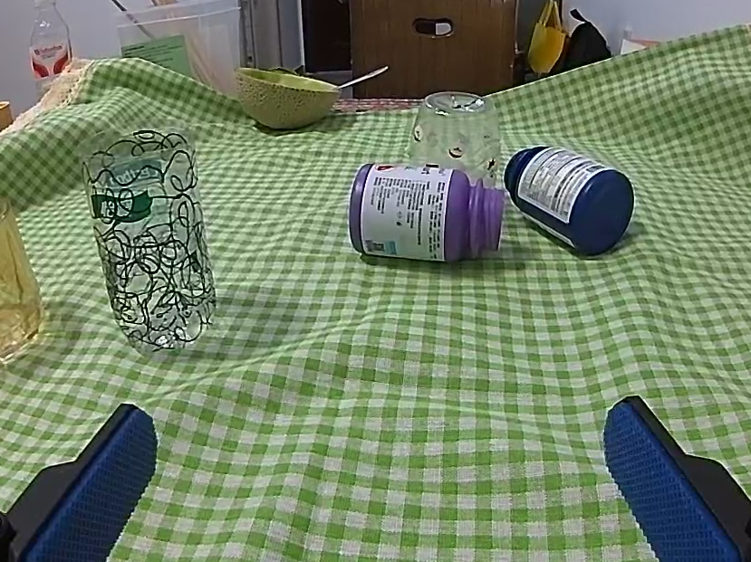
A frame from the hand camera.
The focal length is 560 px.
For a person standing opposite the camera and facing it, which side of the blue bottle seen at column 578, row 198 is the purple bottle seen at column 428, row 214 on from their point of view, right or left?

right

If I'm facing the camera, should I look to my right or left of the blue bottle seen at column 578, row 198 to find the purple bottle seen at column 428, row 214?

right

